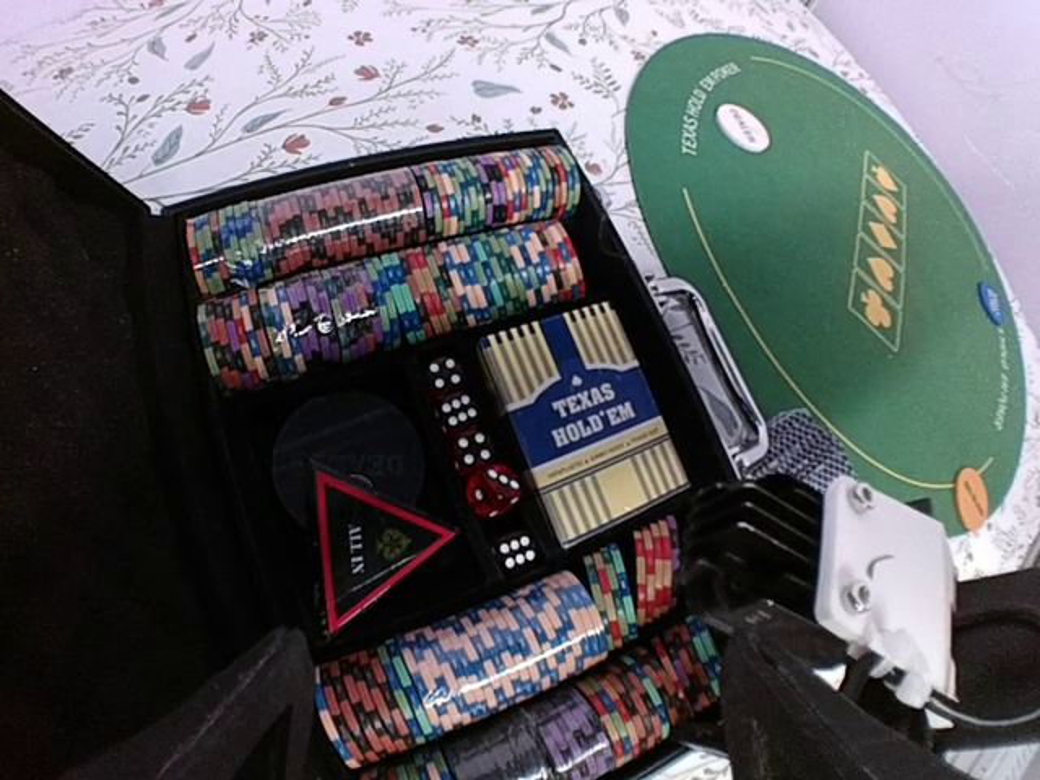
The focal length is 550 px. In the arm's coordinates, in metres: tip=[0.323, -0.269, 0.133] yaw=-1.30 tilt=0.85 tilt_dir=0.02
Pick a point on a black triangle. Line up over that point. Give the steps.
Black triangle: at (372, 545)
Going straight down, the gripper lands at: (446, 629)
Gap right in the image ≈ -0.026 m
Gap up in the image ≈ 0.029 m
Image right, in the arm's axes = (cos(yaw), sin(yaw)) = (cos(-1.30), sin(-1.30)) = (0.267, -0.964)
Image up, in the arm's axes = (-sin(yaw), cos(yaw)) = (0.964, 0.267)
Move = gap right * image right + gap up * image up = -0.026 * (0.267, -0.964) + 0.029 * (0.964, 0.267) = (0.021, 0.033) m
New position = tip + move = (0.323, -0.269) + (0.021, 0.033) = (0.344, -0.236) m
Distance to move = sqrt(0.021^2 + 0.033^2) = 0.039 m
Lined up to begin with (within 0.02 m)? 0.039 >= 0.02, so no
